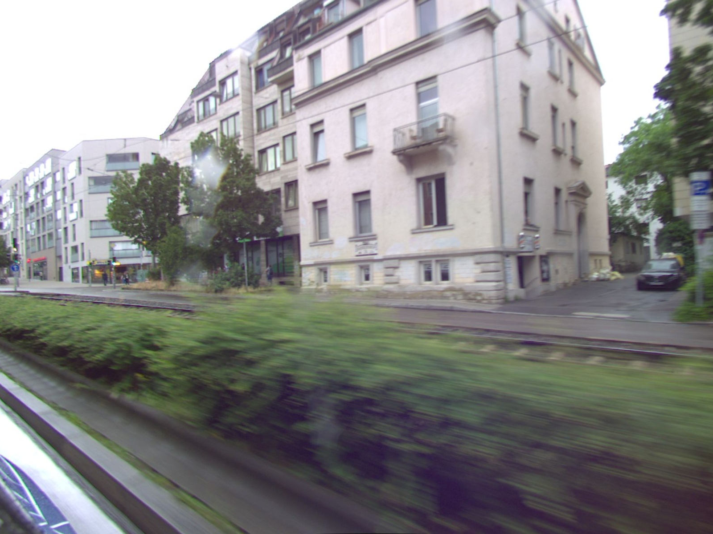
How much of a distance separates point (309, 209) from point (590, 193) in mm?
16885

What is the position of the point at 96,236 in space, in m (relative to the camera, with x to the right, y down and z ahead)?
(-34.61, -4.02, 60.96)

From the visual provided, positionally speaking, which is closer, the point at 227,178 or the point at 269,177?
the point at 227,178

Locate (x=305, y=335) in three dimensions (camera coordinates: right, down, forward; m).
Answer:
(-1.19, 1.57, 10.55)

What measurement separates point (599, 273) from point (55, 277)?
250 feet

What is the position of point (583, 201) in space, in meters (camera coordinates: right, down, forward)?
(13.49, -3.77, 25.82)

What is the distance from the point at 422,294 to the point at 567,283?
29.8ft

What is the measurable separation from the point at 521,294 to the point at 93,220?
6019cm

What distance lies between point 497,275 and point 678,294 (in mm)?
8355

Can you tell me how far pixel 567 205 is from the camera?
24.5 metres

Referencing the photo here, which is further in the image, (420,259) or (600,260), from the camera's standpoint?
(600,260)

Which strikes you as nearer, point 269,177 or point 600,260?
point 600,260

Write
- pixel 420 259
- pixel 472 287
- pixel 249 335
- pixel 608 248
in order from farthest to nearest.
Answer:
pixel 608 248 > pixel 420 259 > pixel 472 287 > pixel 249 335

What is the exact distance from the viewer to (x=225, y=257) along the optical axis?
34.0 m

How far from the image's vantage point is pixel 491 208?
17.6 metres

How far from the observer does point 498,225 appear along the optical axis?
17.9m

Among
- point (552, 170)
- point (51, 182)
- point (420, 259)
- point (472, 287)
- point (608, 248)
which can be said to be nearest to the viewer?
point (472, 287)

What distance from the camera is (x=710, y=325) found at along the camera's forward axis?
11638mm

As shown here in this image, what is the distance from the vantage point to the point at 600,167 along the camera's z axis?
29.8 m

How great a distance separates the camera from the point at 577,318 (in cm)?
1412

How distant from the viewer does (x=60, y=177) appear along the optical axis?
2703 inches

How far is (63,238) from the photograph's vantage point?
68181 millimetres

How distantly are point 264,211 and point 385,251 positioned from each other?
1026cm
